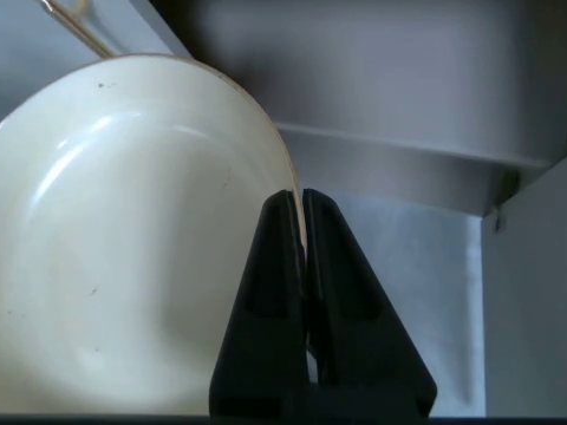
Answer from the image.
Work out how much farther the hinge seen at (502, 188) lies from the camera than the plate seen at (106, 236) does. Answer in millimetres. Just about 437 millimeters.
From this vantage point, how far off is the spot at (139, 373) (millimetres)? Around 144 millimeters.
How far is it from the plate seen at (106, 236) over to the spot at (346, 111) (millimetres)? About 407 millimeters apart.
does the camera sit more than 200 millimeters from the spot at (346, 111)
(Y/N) Y.
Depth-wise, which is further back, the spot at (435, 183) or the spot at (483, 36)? The spot at (435, 183) is the more distant one.
